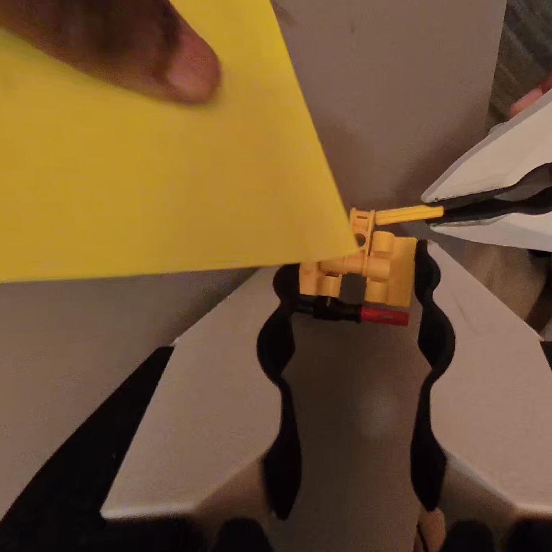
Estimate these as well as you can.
Give me the direct distance from the point at <529, 277> to the point at <454, 338>.
Options: 221 mm | 467 mm | 987 mm
-> 221 mm
What distance separates the point at <6, 460> from the camera?
Options: 118 mm | 481 mm | 238 mm | 58 mm
-> 118 mm
From the camera, how far is the point at <6, 224>?
Options: 75 mm | 35 mm
-> 75 mm
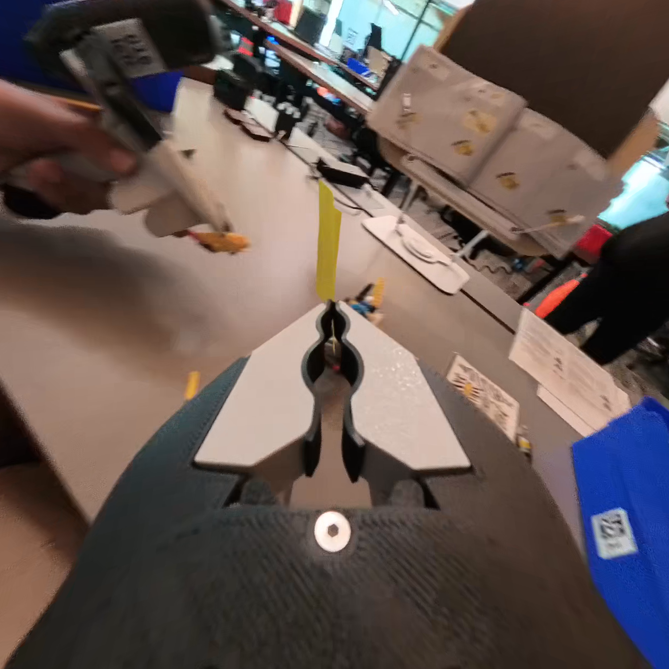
Give me the direct distance from the point at <224, 161> to the point at <358, 333>.
Options: 3848 mm | 509 mm | 1961 mm | 999 mm
-> 509 mm
What distance separates the point at <248, 324> from the camera?
Options: 547 mm | 277 mm
-> 277 mm
From the camera, how far is the point at <143, 422>?
Options: 80 mm | 122 mm | 287 mm | 187 mm
-> 187 mm
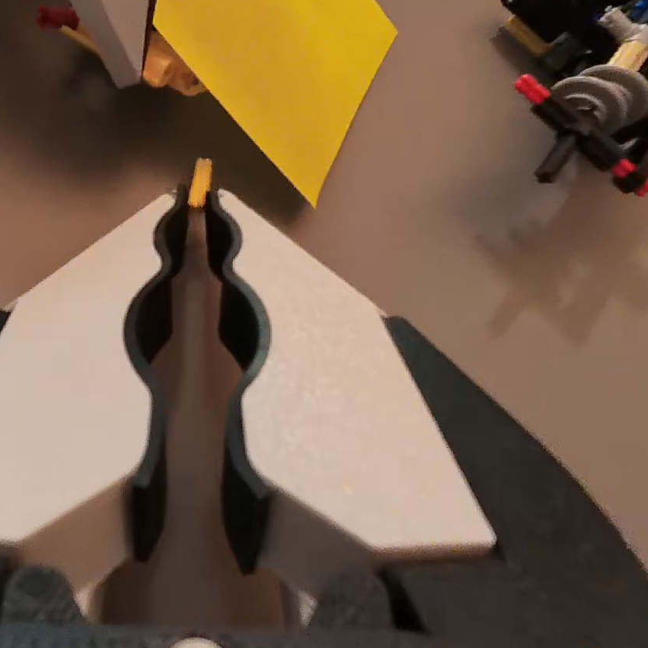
Give me the direct distance from the point at <380, 472> to the point at <30, 331>.
Options: 178 mm | 96 mm | 330 mm | 51 mm
-> 51 mm
What distance separates the point at <432, 235> from the camera?
Options: 307 mm | 190 mm | 117 mm
-> 190 mm
From the camera, how far is the point at <380, 472>?
Options: 8 mm | 17 mm | 76 mm | 36 mm
-> 76 mm
